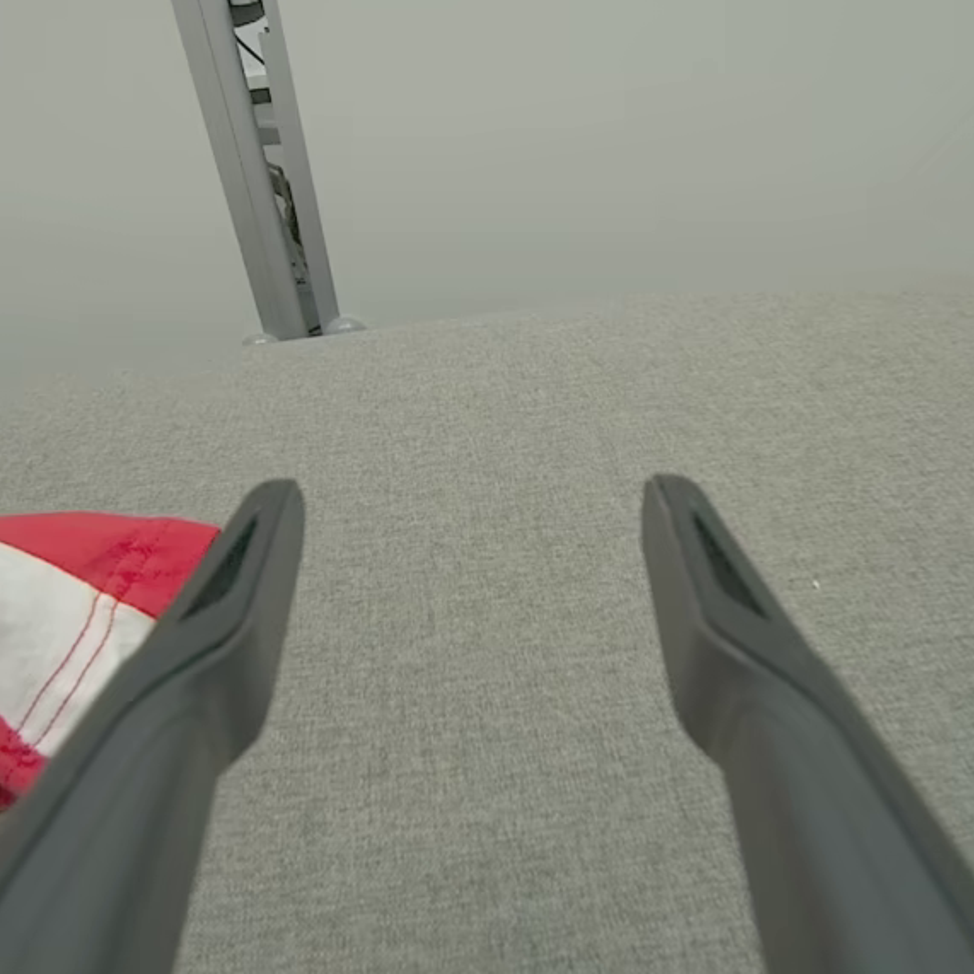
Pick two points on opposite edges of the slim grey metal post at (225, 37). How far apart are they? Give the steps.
Real size ≈ 7.1 cm
Edge pixels: (184, 47), (282, 25)
Apparent size = sqrt((282 - 184)^2 + (47 - 25)^2) = 100 px
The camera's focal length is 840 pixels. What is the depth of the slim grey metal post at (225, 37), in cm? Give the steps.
Distance from the camera = focal length * real size / apparent size = 840 * 7.1 / 100 = 59.6 cm
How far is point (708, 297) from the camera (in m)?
0.416
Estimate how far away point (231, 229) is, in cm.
66.6
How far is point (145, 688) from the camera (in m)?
0.073
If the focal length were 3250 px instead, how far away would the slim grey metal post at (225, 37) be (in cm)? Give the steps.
Distance from the camera = focal length * real size / apparent size = 3250 * 7.1 / 100 = 230.8 cm
